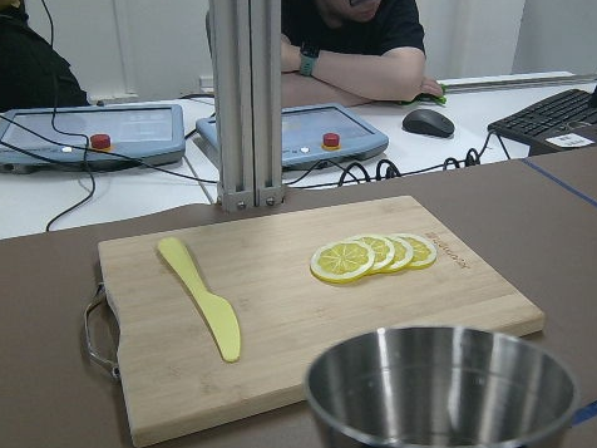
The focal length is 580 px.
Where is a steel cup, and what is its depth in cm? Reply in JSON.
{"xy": [444, 422], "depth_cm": 16.4}
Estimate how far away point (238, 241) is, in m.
0.551
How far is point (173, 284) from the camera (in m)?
0.483
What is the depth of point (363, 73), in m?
1.260
